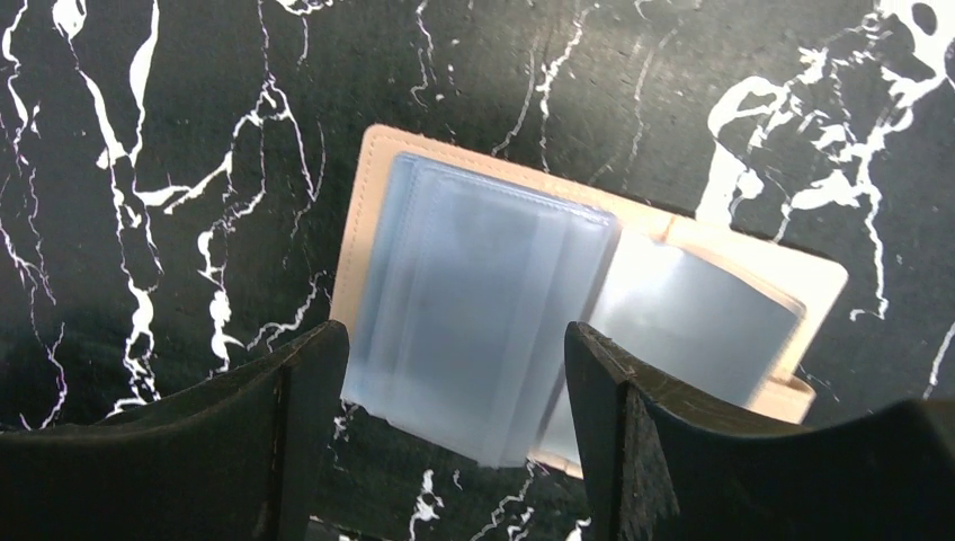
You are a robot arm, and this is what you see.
> If the tan cover near [801, 278] were shoved to the right across the picture, would it head toward the edge or the middle?
1: the middle
2: the edge
2
> Which way should the tan cover near [801, 278] be pushed to move it toward the nearest side edge of the photo, right or left?
1: right
2: left
1
